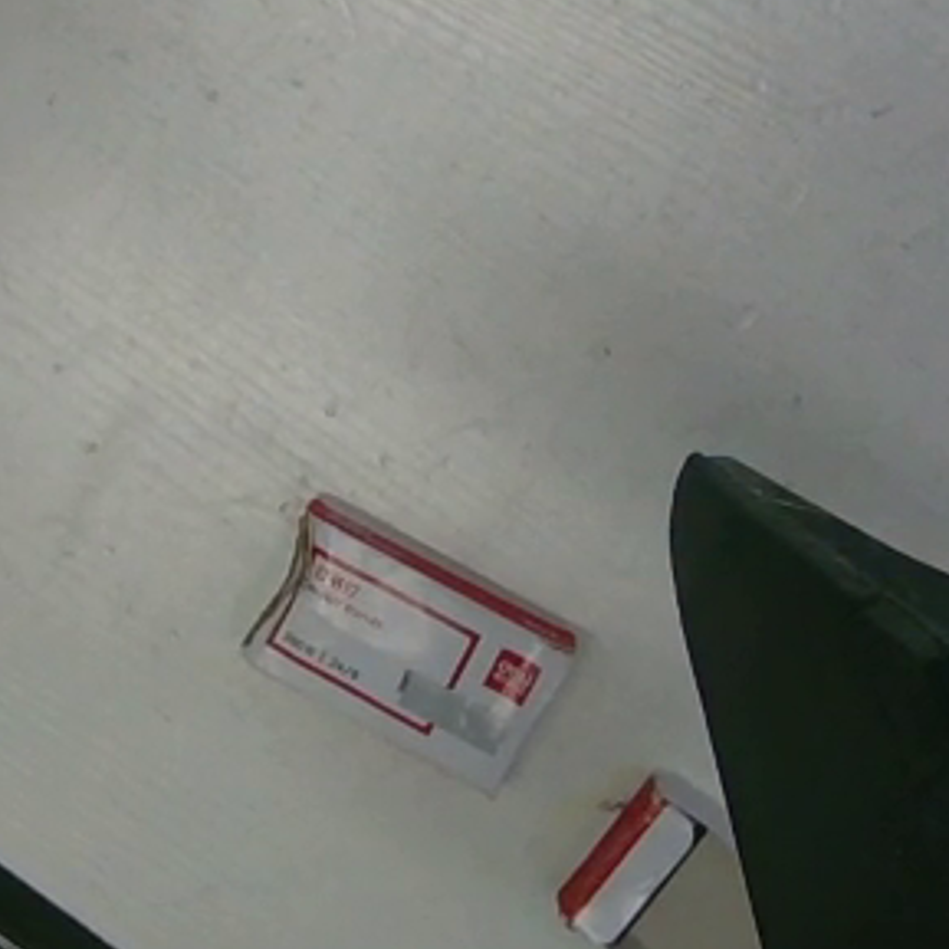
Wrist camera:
### I need the width of the red-and-white box located at (385, 628). Roughly is fine. Answer in a sentence.
My estimate is 4 cm.

